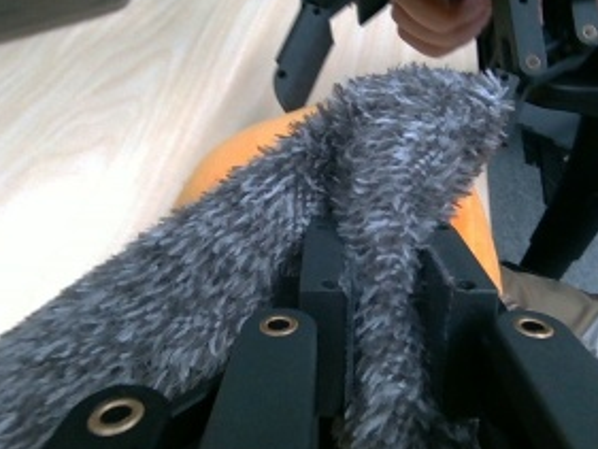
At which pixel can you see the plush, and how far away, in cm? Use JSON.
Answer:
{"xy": [237, 241], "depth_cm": 9.4}

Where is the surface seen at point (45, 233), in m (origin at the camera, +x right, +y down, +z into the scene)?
(-0.118, 0.004, 0.227)

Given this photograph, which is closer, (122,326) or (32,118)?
(122,326)

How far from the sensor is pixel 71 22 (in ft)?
1.067

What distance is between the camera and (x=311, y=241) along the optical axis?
9.1 centimetres

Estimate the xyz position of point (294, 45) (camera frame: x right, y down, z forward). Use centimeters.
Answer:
(-0.1, -6.5, 16.8)

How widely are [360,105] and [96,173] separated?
19.1 centimetres

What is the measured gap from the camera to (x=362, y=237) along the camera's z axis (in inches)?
3.49

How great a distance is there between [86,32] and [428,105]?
0.973 feet

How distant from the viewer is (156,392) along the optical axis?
0.064m

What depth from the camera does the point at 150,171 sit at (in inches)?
10.27

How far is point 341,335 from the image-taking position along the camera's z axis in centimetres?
7.8

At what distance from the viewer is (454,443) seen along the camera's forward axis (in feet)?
0.251

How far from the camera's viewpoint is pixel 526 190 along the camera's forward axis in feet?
4.341

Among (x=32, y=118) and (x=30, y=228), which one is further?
(x=32, y=118)

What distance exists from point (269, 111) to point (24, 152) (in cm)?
14.1

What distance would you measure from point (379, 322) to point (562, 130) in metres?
1.644

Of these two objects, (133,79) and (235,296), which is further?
(133,79)
